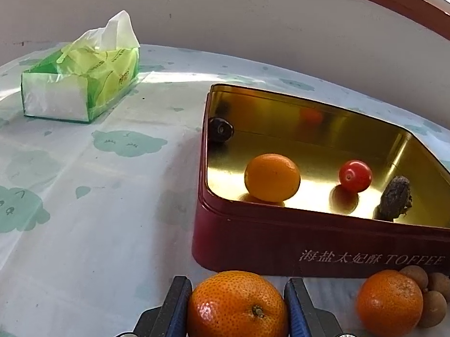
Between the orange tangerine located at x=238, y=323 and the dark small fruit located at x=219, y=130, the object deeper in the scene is the dark small fruit.
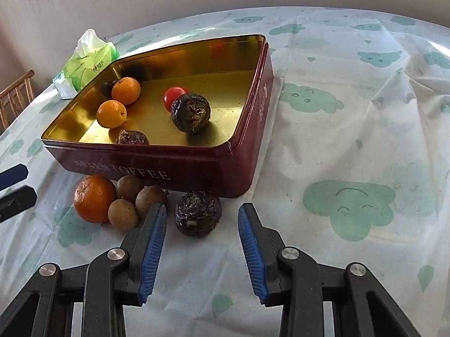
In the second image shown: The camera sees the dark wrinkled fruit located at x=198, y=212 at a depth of 13.9 cm.
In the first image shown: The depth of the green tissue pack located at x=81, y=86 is 24.0 cm.
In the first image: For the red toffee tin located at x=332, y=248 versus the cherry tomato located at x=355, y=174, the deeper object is the cherry tomato.
